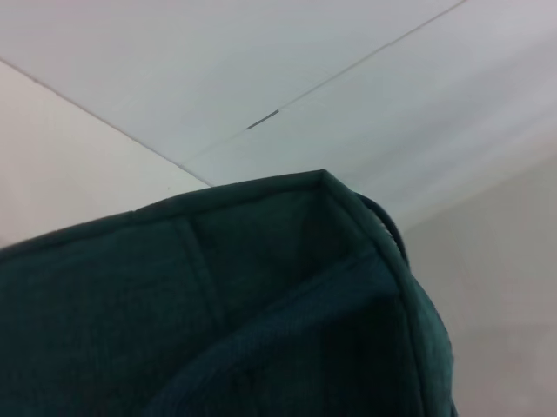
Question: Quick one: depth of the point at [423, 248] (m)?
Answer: 1.572

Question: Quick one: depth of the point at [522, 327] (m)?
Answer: 1.508

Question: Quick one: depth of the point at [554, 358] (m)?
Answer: 1.483

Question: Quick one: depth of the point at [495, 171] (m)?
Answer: 1.362

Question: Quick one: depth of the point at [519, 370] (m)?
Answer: 1.506

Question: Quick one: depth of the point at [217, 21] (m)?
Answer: 0.446

